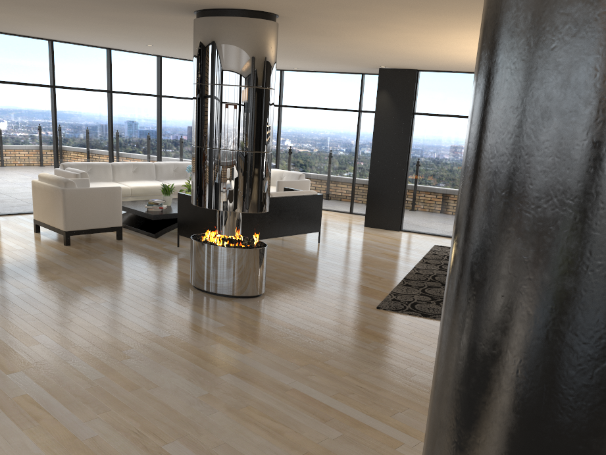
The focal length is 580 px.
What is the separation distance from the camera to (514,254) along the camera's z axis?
0.95 metres

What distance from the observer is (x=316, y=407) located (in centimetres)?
375

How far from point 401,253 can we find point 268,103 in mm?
3785

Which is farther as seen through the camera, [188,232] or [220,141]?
[188,232]

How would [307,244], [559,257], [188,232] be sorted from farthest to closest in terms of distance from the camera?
[307,244] > [188,232] > [559,257]

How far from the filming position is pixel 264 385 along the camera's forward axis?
158 inches

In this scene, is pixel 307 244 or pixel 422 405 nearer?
pixel 422 405

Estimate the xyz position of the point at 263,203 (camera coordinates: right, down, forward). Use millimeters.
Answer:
(-392, -232, 5834)

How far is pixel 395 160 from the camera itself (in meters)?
10.2

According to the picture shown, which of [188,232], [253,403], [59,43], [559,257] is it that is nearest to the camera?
[559,257]

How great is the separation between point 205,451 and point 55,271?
404 cm

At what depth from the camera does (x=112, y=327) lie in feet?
16.2

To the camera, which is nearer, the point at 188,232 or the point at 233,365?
the point at 233,365

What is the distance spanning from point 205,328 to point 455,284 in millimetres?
4209

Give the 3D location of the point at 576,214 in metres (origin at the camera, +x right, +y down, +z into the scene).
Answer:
(0.42, -0.02, 0.88)

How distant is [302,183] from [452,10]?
20.0ft

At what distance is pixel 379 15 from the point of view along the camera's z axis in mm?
5226

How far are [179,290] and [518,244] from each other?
5.45m

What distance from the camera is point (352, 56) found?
8.74 metres

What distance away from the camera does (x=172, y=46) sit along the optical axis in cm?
918

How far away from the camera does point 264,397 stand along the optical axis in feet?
12.6

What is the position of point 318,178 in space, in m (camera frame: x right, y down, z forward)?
(0.33, -1.01, 12.19)

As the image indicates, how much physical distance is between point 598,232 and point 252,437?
2858 millimetres
